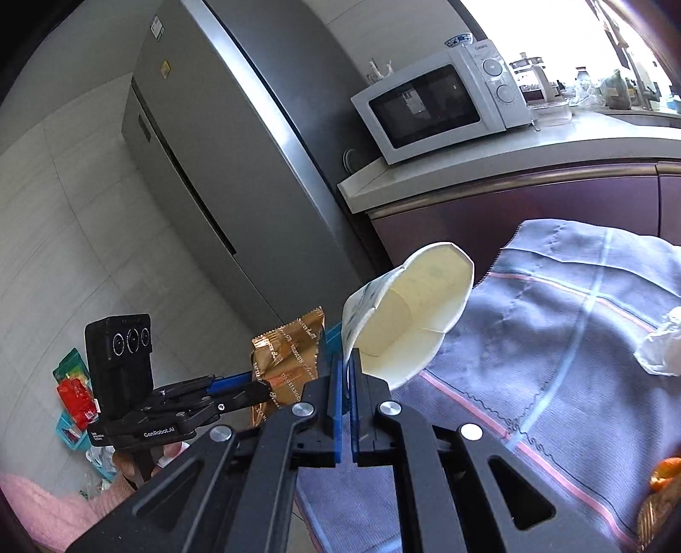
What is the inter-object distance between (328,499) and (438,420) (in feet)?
0.357

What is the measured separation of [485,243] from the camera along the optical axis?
0.506 metres

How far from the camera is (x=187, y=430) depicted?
135 mm

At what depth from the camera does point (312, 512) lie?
15.6 centimetres

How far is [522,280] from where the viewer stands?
0.224 meters

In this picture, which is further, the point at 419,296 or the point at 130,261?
the point at 130,261

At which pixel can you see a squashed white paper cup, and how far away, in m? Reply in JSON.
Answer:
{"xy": [413, 323], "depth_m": 0.158}

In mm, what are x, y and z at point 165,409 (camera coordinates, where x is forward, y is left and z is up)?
(146, 131, -85)

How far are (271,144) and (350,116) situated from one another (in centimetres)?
35.6

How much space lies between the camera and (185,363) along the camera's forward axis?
45.79 inches

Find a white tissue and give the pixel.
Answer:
(664, 345)

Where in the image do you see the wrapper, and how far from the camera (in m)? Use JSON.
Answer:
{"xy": [289, 362], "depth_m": 0.200}

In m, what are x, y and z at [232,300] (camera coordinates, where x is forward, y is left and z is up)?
(1.288, 0.576, -0.029)

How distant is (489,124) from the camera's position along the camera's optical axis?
45.8cm

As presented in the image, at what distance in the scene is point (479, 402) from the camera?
0.165m

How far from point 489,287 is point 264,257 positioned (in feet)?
2.402

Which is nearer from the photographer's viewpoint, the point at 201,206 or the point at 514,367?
the point at 514,367

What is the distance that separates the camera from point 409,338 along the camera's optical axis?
15.6cm

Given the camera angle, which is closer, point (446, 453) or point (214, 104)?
point (446, 453)

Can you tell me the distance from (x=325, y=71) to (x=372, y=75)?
0.520ft

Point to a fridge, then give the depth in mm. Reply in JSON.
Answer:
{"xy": [221, 169], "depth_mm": 642}
